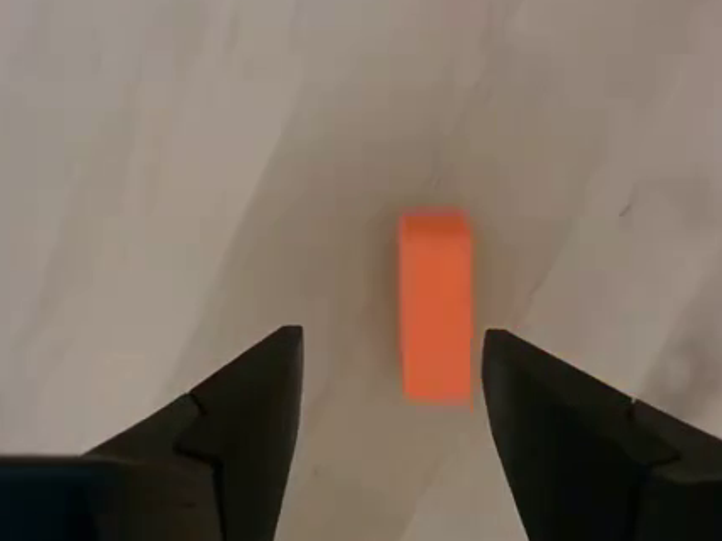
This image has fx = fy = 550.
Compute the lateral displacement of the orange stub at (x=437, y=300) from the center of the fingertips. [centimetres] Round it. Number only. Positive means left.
-2
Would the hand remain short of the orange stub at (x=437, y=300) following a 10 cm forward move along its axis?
no
